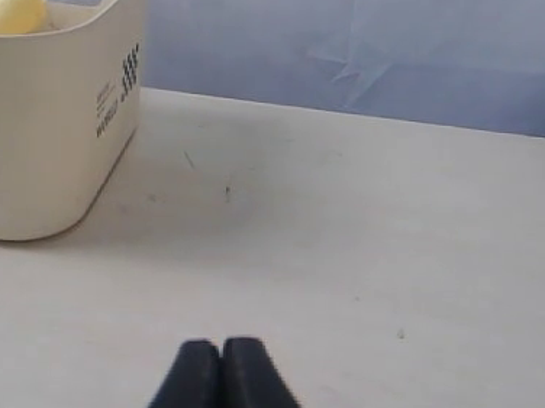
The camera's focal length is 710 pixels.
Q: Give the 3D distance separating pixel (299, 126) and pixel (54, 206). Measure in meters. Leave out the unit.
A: 0.263
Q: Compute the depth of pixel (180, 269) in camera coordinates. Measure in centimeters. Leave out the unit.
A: 44.7
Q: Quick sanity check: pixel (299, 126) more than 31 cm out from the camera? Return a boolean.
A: true
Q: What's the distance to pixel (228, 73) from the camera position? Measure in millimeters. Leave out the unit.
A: 820
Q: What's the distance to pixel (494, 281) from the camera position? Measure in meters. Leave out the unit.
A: 0.469
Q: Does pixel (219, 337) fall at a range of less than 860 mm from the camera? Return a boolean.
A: true
